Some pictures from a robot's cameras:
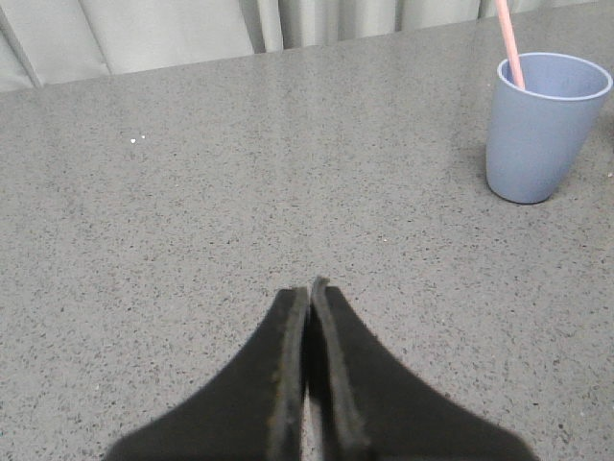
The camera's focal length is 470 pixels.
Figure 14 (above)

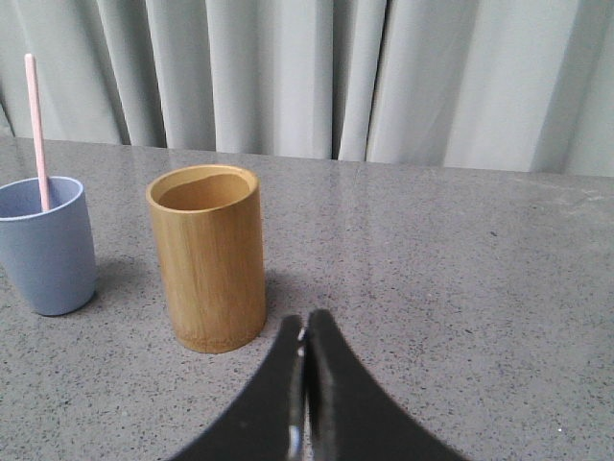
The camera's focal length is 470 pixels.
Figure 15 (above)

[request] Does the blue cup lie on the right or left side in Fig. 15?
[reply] left
